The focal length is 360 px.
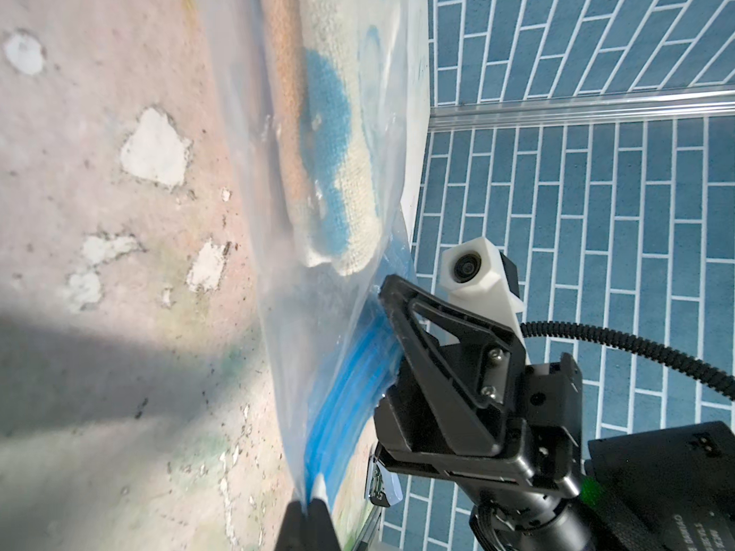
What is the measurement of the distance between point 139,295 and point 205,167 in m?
0.042

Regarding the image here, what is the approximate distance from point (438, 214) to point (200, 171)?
28.23 inches

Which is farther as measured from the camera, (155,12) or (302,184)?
(302,184)

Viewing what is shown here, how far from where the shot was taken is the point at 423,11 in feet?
1.731

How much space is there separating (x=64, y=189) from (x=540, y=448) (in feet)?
0.617

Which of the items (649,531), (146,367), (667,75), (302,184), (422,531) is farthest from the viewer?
(667,75)

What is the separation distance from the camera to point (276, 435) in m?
0.171

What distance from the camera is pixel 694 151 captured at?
73.3 centimetres

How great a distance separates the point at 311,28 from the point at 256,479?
0.178 metres

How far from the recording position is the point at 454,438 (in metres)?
0.156

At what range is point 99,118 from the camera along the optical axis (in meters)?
0.070

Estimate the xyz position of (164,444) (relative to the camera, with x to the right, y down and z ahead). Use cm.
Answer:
(-6.0, 4.7, 9.4)

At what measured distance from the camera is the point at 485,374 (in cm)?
17.3

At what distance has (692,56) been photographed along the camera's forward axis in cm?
67.5

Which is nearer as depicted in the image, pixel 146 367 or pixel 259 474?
pixel 146 367

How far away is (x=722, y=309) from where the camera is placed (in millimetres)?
670

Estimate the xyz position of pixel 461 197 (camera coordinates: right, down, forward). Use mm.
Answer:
(183, -145, 789)

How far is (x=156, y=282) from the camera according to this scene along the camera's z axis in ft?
0.287

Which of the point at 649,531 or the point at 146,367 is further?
the point at 649,531

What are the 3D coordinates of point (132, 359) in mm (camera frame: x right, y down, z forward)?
(-60, 20, 81)

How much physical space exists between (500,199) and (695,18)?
1.039 ft

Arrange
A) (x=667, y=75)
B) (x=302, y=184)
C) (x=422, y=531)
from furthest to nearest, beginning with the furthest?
(x=667, y=75) > (x=422, y=531) > (x=302, y=184)
